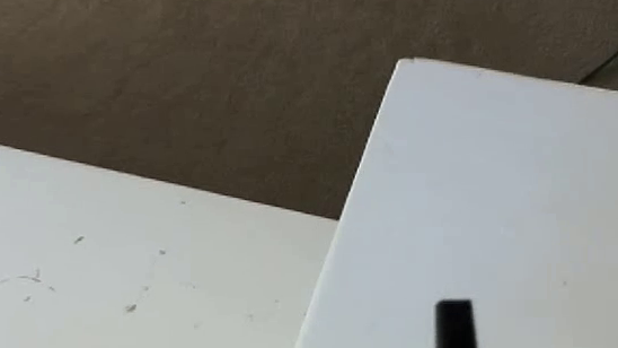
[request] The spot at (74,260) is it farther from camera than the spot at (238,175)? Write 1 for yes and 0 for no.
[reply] 0
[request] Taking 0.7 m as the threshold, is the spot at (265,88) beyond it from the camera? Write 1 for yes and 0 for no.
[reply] 1
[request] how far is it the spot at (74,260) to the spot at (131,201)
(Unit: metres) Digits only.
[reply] 0.06
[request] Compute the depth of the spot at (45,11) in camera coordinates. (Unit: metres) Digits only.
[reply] 1.96
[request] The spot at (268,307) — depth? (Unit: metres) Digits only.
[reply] 0.56
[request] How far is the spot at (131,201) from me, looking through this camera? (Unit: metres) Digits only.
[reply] 0.63
